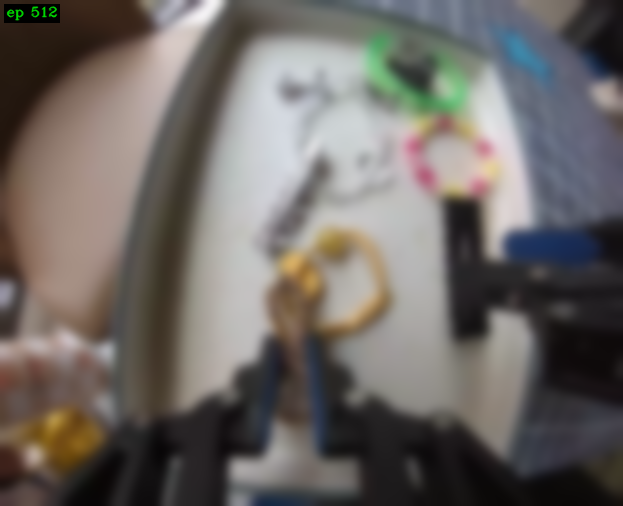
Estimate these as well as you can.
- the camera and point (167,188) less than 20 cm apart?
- yes
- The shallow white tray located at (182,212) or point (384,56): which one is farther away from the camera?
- Point (384,56) lies farther out.
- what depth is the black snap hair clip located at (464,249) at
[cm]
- That's 14.5 cm.
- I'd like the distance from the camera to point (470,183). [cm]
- About 15.9 cm.
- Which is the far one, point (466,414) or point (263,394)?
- Point (466,414) is further.
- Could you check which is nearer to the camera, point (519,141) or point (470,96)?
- Point (519,141), I think.
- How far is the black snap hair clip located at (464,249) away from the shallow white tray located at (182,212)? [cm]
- It comes to 15.6 cm.
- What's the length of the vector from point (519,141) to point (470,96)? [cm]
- About 6.5 cm, straight-line.
